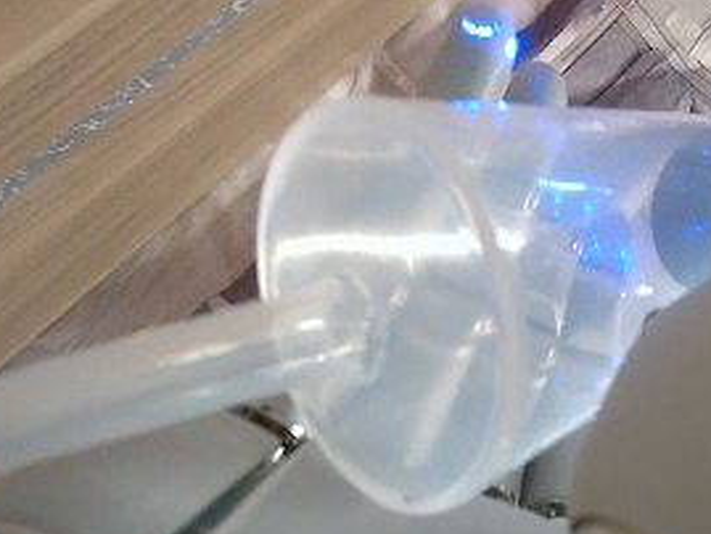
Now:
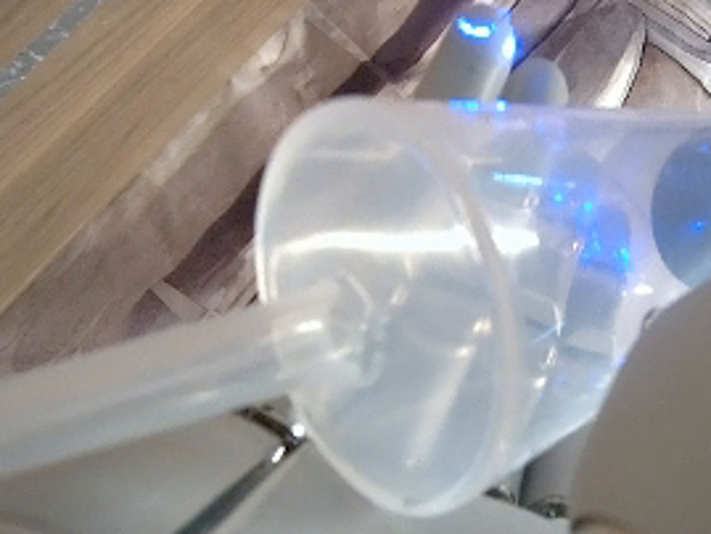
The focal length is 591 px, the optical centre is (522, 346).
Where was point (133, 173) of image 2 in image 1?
[202, 192]
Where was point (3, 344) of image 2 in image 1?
[64, 340]
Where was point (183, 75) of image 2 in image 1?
[261, 107]
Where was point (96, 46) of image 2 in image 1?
[195, 77]
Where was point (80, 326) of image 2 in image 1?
[137, 330]
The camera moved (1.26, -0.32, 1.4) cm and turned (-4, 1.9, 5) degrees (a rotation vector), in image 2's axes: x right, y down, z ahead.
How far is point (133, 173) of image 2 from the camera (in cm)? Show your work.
Same point in image 1: (202, 192)
Lens distortion: small, but non-square pixels can throw off triangulation
Depth by eye ≈ 51.9 cm
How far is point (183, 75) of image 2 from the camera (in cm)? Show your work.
Same point in image 1: (261, 107)
Lens distortion: small, but non-square pixels can throw off triangulation
Depth by eye ≈ 46.3 cm
